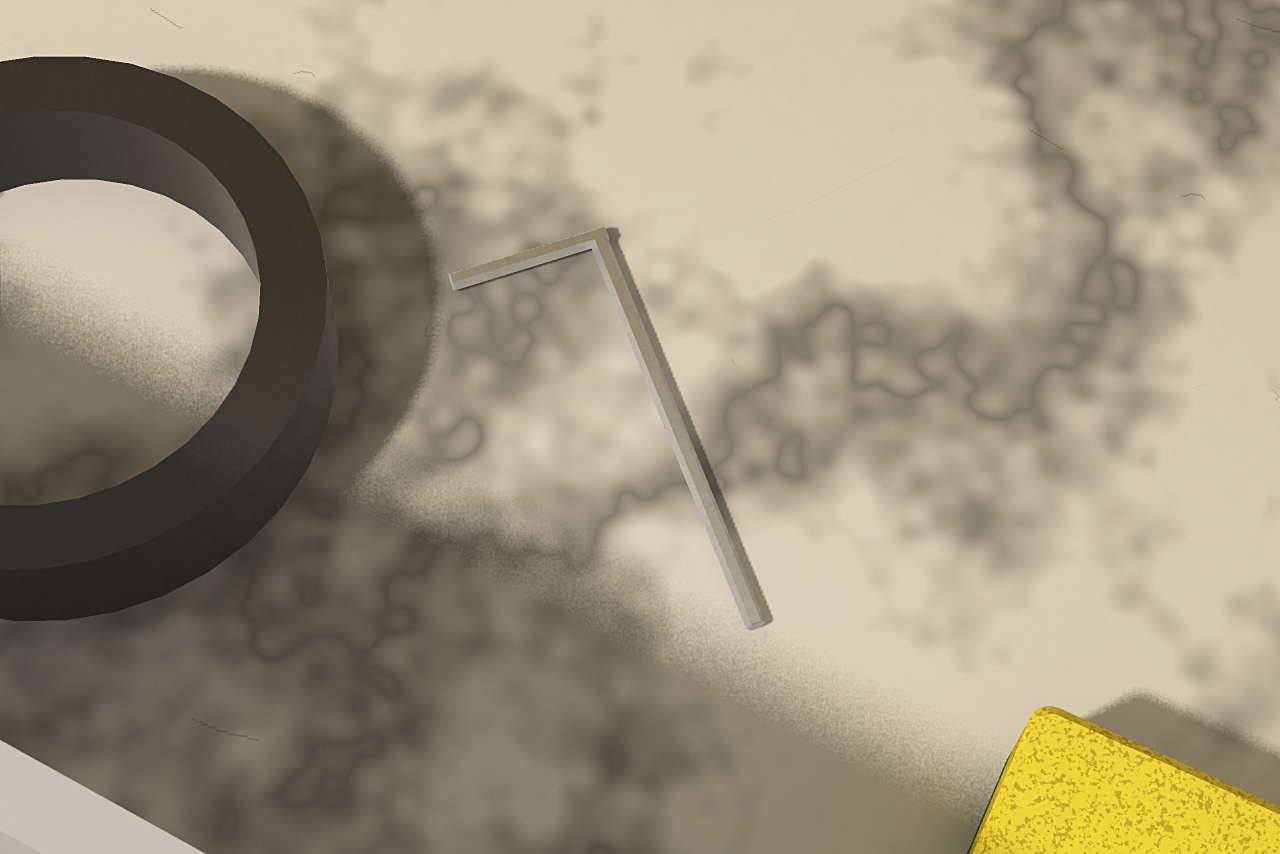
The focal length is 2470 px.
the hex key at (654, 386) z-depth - 44.1 cm
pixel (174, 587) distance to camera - 42.5 cm
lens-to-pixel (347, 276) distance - 45.2 cm
